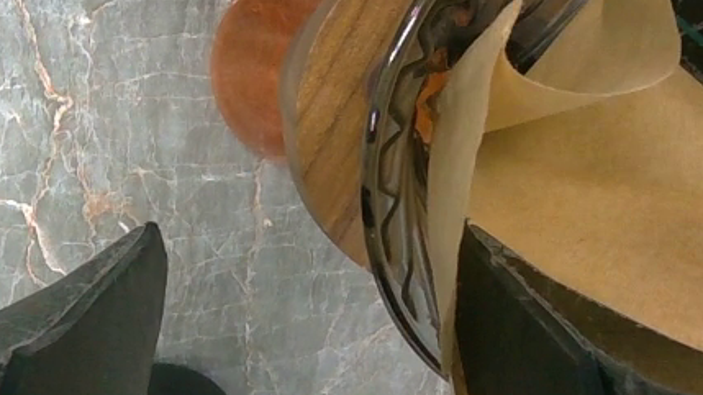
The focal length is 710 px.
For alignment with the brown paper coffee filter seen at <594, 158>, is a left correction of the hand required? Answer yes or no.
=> no
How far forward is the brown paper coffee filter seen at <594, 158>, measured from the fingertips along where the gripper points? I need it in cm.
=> 1.7cm
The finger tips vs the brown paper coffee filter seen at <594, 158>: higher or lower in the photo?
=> lower
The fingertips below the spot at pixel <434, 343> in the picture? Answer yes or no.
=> no
